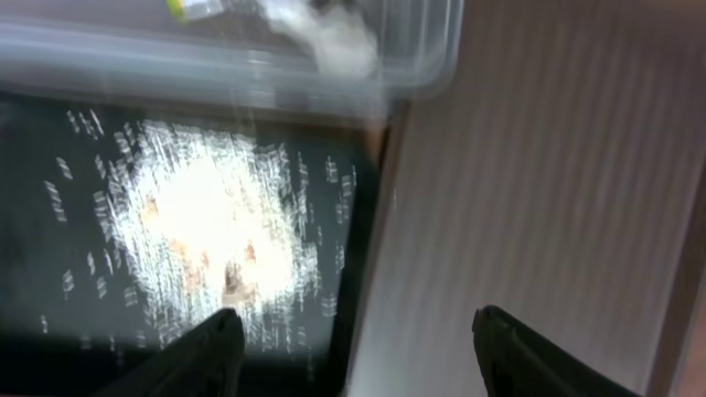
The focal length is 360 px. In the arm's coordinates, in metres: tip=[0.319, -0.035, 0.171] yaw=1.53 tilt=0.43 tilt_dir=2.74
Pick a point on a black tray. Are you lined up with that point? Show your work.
Black tray: at (77, 338)
Where the gripper would land: (316, 231)
Error right in the image ≈ -0.169 m
Error up in the image ≈ -0.076 m
Image right, in the arm's axes = (cos(yaw), sin(yaw)) = (cos(1.53), sin(1.53)) = (0.041, 0.999)
Image up, in the arm's axes = (-sin(yaw), cos(yaw)) = (-0.999, 0.041)
Move = error right × image right + error up × image up = -0.169 × (0.041, 0.999) + (-0.076) × (-0.999, 0.041) = (0.069, -0.172) m
New position = tip + move = (0.319, -0.035) + (0.069, -0.172) = (0.388, -0.207) m
Distance to move = √(0.069² + (-0.172)²) = 0.185 m
Lined up (within 0.02 m)? 0.185 ≥ 0.02, so no
